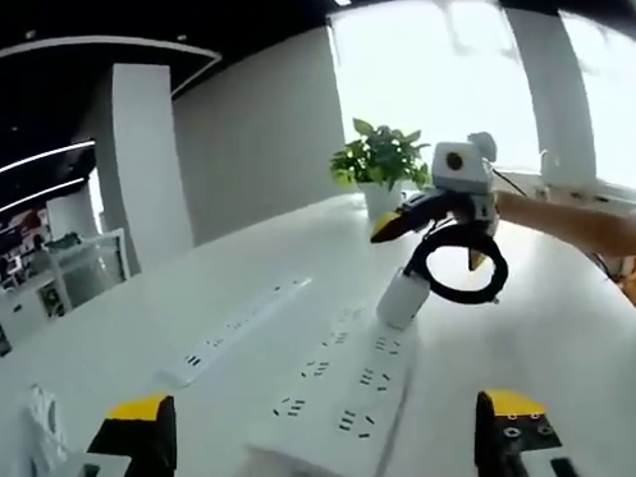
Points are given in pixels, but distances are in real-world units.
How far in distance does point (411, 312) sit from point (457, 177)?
7.21 inches

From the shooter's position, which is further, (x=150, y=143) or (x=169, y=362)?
(x=150, y=143)

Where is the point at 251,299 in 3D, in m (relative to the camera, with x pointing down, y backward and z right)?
(0.098, -0.424, -0.109)

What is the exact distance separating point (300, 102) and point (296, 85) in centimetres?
20.2

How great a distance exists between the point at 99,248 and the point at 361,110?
7.312 ft

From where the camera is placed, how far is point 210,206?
3.07 metres

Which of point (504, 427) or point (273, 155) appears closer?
point (504, 427)

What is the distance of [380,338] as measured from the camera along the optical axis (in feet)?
0.75

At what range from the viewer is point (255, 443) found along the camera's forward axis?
13.7cm

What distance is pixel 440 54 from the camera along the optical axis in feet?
5.72

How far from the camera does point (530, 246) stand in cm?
47.6

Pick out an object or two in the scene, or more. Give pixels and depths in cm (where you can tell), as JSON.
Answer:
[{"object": "desk", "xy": [563, 374]}, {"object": "strip", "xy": [339, 393], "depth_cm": 17.0}, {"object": "charger", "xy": [401, 297], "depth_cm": 23.7}]

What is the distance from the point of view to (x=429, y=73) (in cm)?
185.0

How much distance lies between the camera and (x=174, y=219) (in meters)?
2.38

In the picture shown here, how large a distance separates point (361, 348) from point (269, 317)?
17.6 centimetres

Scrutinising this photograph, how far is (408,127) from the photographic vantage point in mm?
2084

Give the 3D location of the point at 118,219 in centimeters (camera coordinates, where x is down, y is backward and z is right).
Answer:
(-23.8, -198.1, -181.0)
